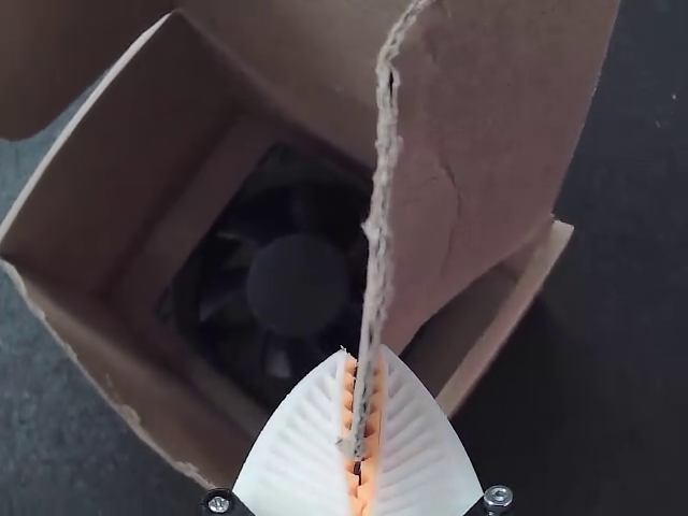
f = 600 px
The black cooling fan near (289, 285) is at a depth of 24.3 centimeters.
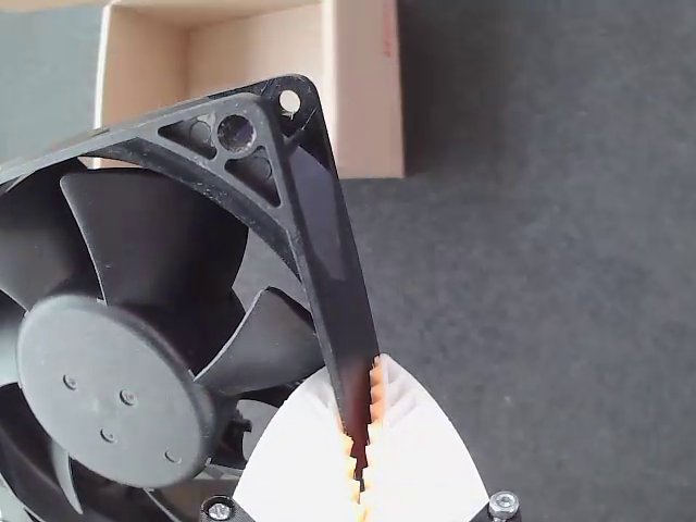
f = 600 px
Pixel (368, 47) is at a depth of 30.0 centimeters.
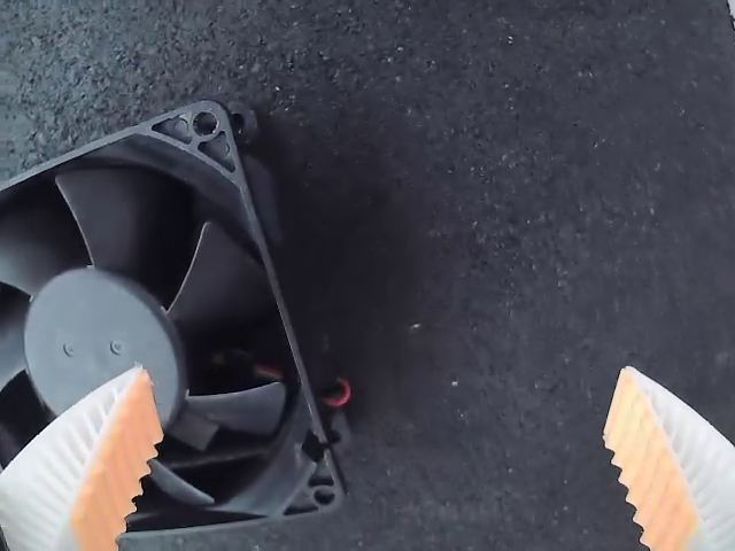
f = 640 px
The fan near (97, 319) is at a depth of 12.6 centimeters.
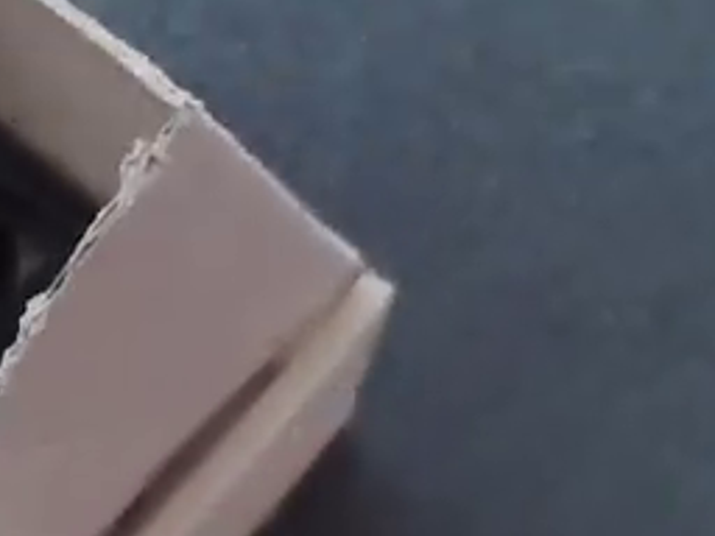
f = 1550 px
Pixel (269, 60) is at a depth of 37.3 centimeters.
